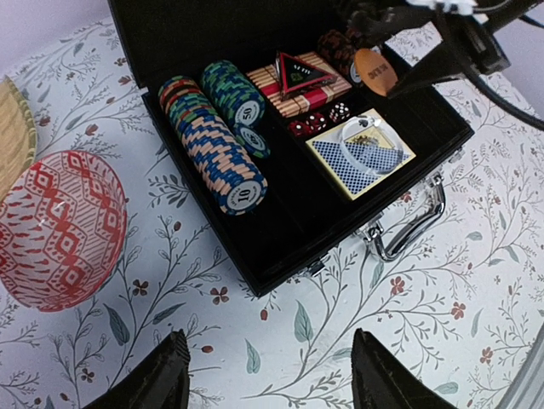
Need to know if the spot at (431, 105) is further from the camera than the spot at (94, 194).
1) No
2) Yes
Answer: 2) Yes
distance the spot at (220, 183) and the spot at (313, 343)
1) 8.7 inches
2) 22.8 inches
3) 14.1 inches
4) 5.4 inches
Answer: 4) 5.4 inches
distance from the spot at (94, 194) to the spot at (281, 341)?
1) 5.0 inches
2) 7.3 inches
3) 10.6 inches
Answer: 2) 7.3 inches
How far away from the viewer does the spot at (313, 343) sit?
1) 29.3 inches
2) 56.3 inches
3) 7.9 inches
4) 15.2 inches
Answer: 3) 7.9 inches
